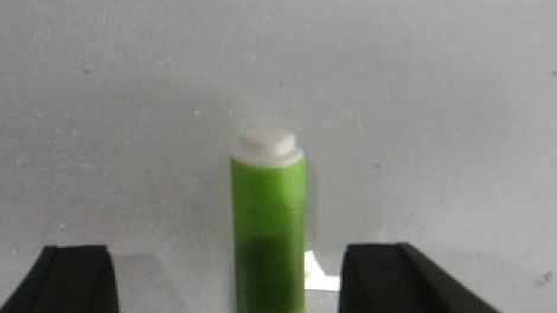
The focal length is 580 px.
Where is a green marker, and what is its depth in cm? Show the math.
Location: (269, 167)
Endpoints: (236, 281), (303, 281)
Apparent span = 303 - 236 = 67 px
Real span ≈ 1.5 cm
Distance from the camera = focal length · real span / apparent span = 580 · 1.5 / 67 = 13.0 cm
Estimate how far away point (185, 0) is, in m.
0.128
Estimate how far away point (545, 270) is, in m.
0.142
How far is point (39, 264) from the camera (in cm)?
10.1
